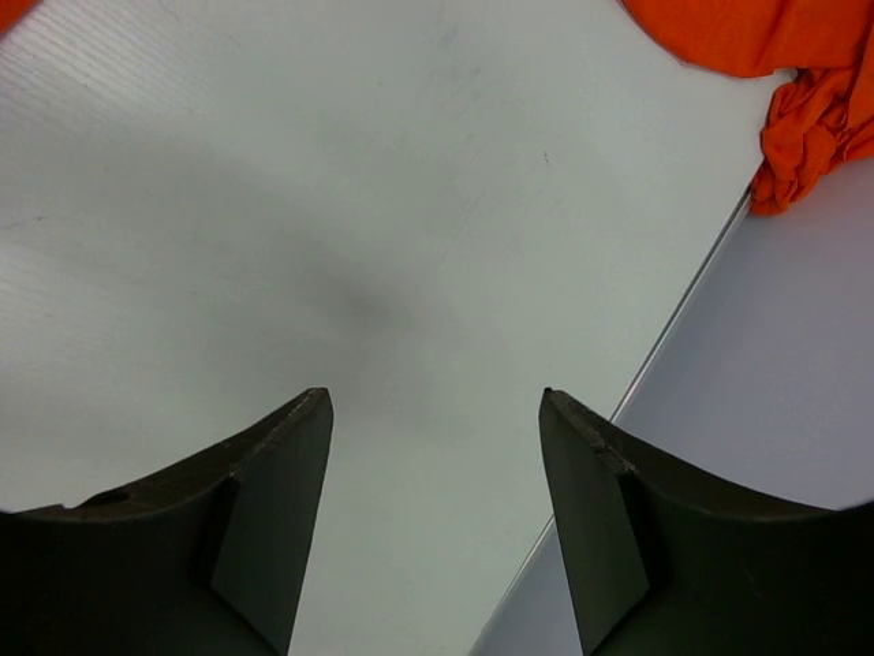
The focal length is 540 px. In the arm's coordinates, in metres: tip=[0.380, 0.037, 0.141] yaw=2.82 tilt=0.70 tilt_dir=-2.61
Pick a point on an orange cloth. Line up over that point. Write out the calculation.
Orange cloth: at (821, 116)
Going straight down, the gripper lands at: (297, 284)
Offset right in the image ≈ 0.391 m
Offset up in the image ≈ 0.077 m
Image right, in the arm's axes = (cos(yaw), sin(yaw)) = (cos(2.82), sin(2.82)) = (-0.949, 0.316)
Image up, in the arm's axes = (-sin(yaw), cos(yaw)) = (-0.316, -0.949)
Move = offset right × image right + offset up × image up = 0.391 × (-0.949, 0.316) + 0.077 × (-0.316, -0.949) = (-0.395, 0.050) m
Goal = tip + move = (0.380, 0.037) + (-0.395, 0.050) = (-0.015, 0.087) m
Length of the move = √((-0.395)² + 0.050²) = 0.398 m
Lined up already (within 0.02 m)? 0.398 ≥ 0.02, so no
